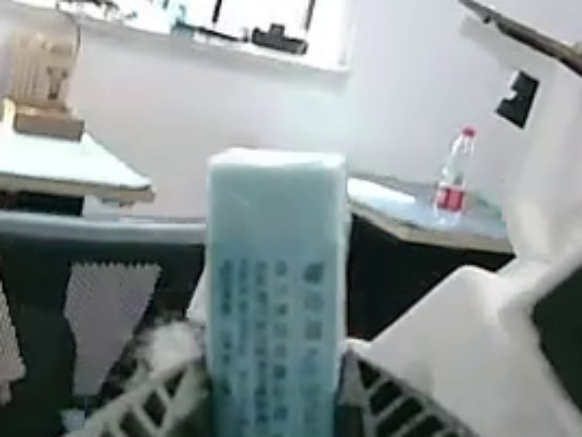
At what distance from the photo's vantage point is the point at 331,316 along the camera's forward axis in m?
0.13

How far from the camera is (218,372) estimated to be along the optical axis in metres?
0.13

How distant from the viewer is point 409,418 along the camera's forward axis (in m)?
0.12

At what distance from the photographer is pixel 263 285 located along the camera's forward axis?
0.418 feet

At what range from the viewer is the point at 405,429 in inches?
4.44

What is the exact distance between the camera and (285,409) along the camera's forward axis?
0.420ft

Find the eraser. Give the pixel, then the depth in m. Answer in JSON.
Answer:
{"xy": [279, 318], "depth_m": 0.127}

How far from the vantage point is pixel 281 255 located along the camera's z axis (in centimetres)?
12.7
